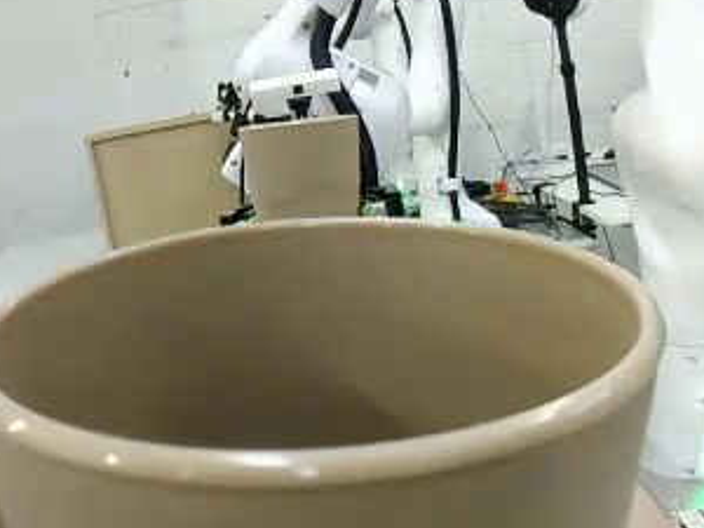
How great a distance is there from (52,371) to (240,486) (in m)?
0.055

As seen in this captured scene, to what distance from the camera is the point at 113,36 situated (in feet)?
8.717

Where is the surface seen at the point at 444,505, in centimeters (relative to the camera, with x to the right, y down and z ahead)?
(0.7, 1.8, 6.3)

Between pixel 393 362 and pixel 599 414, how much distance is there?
65 mm

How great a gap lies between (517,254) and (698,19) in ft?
2.370

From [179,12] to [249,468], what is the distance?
109.87 inches

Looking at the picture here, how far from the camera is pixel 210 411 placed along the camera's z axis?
131mm

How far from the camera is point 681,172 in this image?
747 mm

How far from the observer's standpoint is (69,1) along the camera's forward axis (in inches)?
102.91

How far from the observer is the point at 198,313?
12.7 cm

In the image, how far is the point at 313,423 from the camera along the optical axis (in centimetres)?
13.6

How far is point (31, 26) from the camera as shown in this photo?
2614 mm

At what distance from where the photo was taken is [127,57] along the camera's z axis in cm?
267.7

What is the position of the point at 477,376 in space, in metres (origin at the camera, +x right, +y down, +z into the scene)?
(0.019, 0.016, 0.125)

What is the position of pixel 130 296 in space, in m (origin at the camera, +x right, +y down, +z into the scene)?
(-0.032, 0.004, 0.119)

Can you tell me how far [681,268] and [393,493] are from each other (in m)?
0.816

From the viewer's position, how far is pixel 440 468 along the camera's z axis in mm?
62
